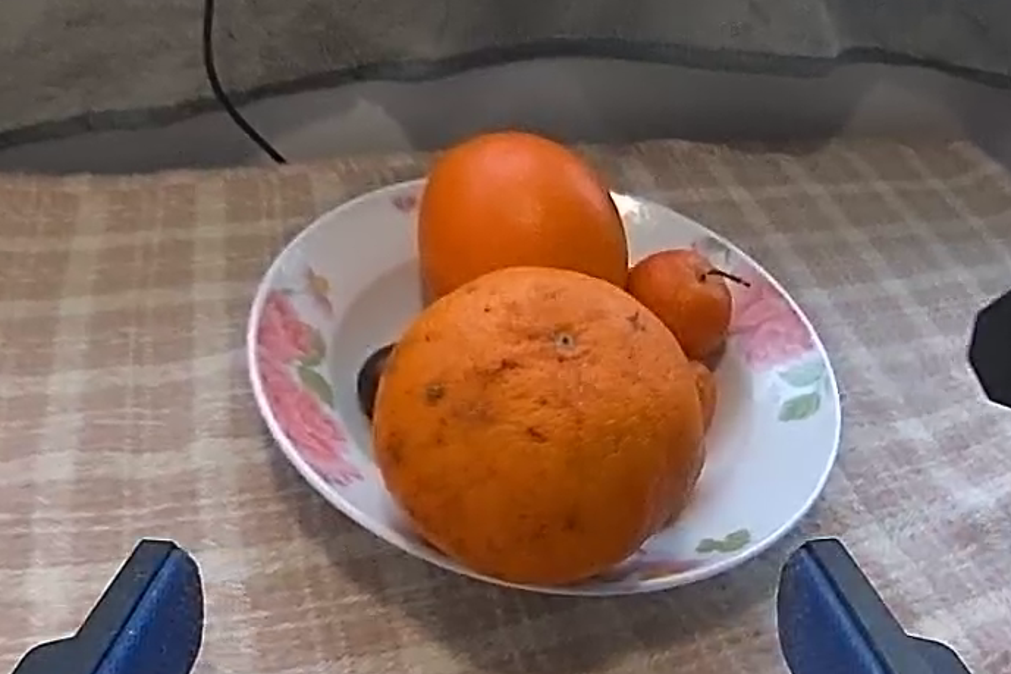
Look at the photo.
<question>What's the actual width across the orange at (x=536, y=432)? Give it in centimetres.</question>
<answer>approximately 6.9 centimetres</answer>
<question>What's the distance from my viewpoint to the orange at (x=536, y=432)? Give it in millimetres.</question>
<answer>approximately 175 millimetres</answer>
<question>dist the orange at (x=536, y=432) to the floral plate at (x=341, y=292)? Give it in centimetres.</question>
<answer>approximately 12.9 centimetres</answer>
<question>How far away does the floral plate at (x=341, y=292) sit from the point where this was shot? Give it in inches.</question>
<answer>approximately 11.3 inches</answer>
